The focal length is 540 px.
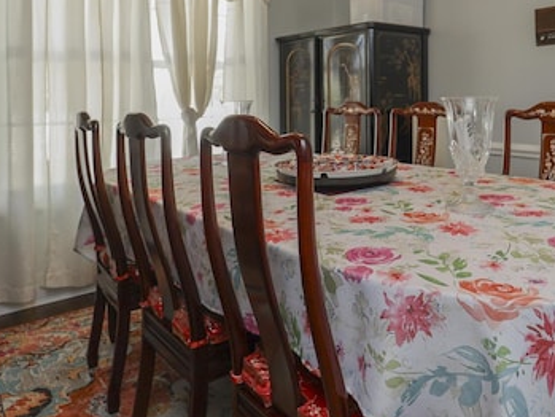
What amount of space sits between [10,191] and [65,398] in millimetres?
1317

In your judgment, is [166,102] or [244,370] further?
[166,102]

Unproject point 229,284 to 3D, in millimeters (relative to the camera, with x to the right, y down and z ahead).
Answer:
(-95, 157, 1193)

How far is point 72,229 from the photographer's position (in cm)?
326

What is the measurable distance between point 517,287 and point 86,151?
165 centimetres

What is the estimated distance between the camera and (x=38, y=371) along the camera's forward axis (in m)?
2.45

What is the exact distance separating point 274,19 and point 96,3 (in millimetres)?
1236

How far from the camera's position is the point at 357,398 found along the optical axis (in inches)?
36.8

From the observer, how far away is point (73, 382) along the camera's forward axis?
2.33 metres

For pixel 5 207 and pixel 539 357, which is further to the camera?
pixel 5 207

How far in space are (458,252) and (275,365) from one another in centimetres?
41

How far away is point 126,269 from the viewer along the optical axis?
197 cm

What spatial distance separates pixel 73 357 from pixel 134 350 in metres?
0.25

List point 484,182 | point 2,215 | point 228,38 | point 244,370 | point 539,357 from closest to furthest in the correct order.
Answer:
1. point 539,357
2. point 244,370
3. point 484,182
4. point 2,215
5. point 228,38

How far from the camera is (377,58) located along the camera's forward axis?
10.3ft

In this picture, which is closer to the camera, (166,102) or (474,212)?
(474,212)

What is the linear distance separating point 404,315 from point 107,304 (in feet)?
6.41

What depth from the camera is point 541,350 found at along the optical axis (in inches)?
28.5

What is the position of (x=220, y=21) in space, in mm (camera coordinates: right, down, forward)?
(-371, -1245, 3585)

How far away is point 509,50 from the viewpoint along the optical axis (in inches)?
113

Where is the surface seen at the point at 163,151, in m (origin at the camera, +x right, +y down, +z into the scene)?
(-0.26, -0.13, 1.28)

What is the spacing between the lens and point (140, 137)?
141cm

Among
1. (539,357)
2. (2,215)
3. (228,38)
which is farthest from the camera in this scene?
(228,38)
